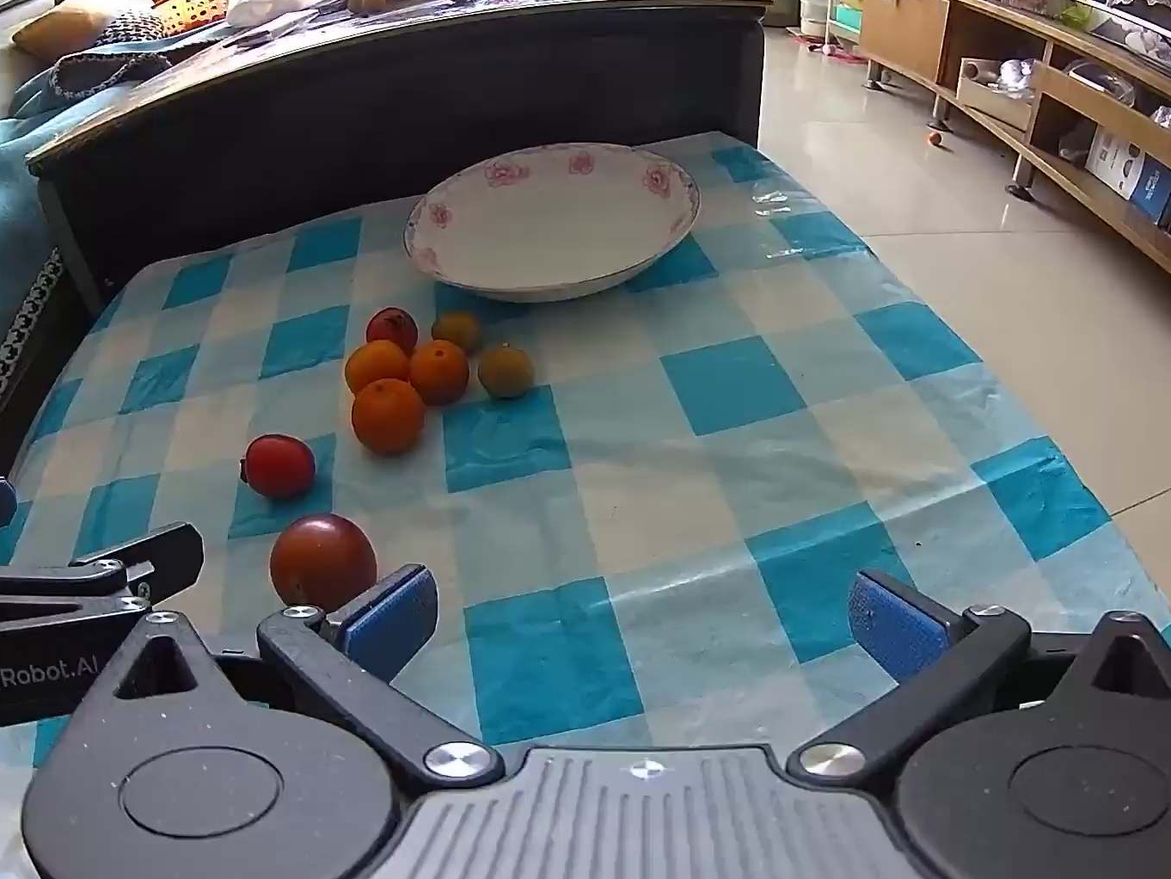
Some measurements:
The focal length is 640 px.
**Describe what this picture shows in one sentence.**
A robot gripper is in front of a table with a checked cover, on which sit several round red, orange and greenish fruits and a white dish with pink flowers.

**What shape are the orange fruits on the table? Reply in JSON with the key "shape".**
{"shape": "round"}

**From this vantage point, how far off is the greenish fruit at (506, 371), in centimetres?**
29.4 cm

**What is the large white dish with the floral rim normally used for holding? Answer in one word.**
Food

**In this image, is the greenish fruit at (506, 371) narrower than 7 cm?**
Yes

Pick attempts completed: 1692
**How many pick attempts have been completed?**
1692 pick attempts have been completed.

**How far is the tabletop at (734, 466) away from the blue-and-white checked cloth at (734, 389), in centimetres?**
4.7 cm

